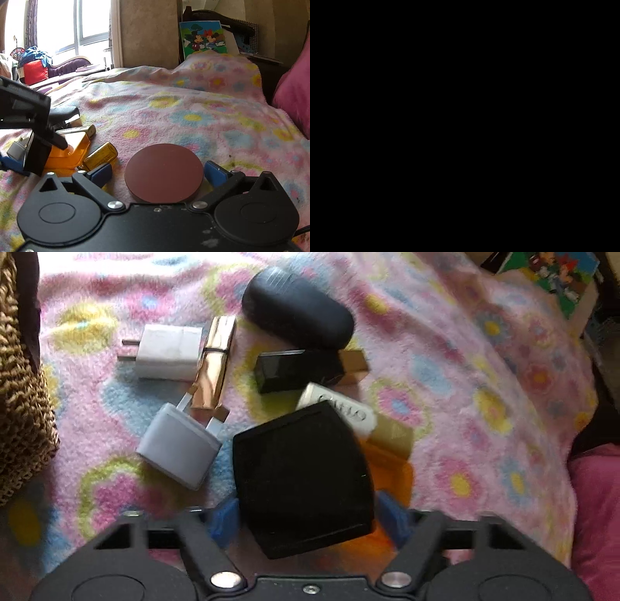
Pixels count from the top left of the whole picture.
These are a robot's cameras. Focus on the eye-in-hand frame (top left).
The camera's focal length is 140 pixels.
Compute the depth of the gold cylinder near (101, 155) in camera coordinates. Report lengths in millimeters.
roughly 152 millimeters
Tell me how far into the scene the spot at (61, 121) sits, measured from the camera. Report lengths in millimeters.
roughly 247 millimeters
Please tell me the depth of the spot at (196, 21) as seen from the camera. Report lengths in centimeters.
roughly 68.0 centimeters
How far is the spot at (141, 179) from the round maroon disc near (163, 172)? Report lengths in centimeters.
roughly 1.9 centimeters
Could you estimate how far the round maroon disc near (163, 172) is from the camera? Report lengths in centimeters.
roughly 11.7 centimeters
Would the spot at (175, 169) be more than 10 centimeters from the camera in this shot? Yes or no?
yes
